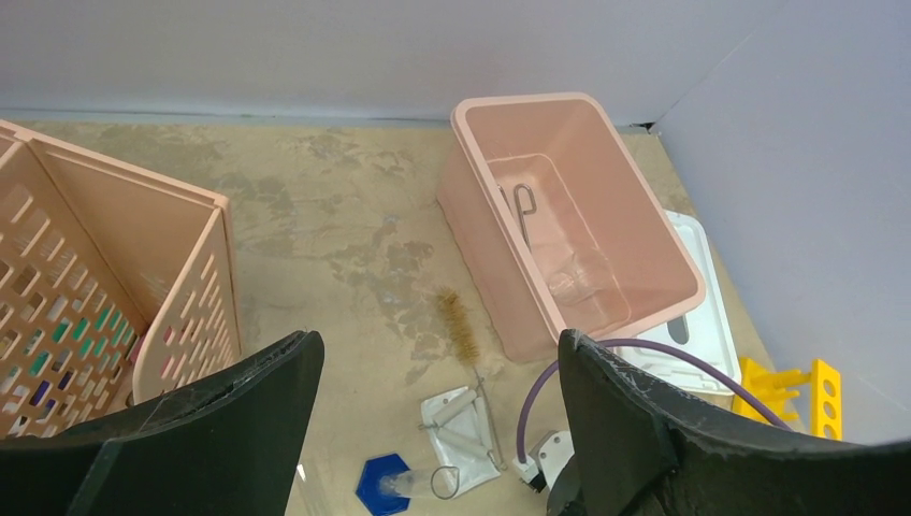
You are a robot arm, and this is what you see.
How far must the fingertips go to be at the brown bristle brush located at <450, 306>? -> It measures 15.5 in.
